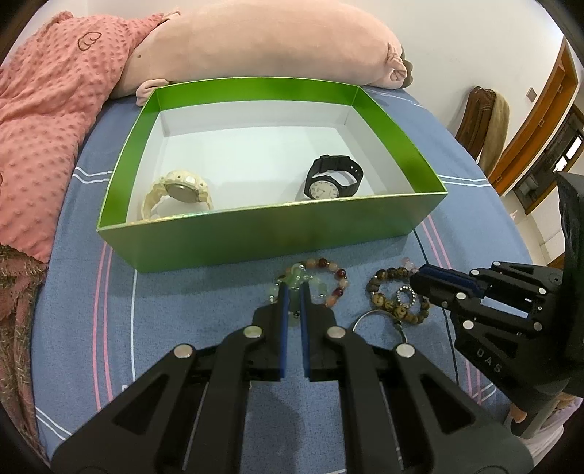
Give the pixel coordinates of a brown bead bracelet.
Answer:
(385, 301)

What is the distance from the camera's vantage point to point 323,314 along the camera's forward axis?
3.67 inches

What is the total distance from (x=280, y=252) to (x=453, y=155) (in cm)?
43.2

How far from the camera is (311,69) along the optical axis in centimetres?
34.6

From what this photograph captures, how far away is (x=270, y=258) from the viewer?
0.188 metres

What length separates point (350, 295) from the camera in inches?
7.13

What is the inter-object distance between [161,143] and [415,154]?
29.8cm

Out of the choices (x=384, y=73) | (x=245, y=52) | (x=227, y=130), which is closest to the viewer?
(x=227, y=130)

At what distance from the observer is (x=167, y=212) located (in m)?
0.190

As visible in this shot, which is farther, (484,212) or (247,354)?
(484,212)

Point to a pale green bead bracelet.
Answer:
(292, 282)

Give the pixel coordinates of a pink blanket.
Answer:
(40, 128)

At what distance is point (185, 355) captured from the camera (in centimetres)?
6.3

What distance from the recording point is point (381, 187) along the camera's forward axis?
254 mm

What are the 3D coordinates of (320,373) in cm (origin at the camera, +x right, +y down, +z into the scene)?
(1.0, 4.9, 6.6)

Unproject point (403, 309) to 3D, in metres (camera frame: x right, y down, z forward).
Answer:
(0.098, 0.068, 0.173)

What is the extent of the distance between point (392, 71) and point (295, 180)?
400mm

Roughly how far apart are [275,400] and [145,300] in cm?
12.8

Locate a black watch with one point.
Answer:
(332, 178)

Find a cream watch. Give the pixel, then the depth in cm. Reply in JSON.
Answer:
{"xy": [178, 191], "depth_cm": 17.6}

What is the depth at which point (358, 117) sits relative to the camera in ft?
0.913

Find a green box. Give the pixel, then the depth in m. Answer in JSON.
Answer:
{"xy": [256, 237], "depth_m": 0.151}

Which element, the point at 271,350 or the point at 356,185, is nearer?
the point at 271,350
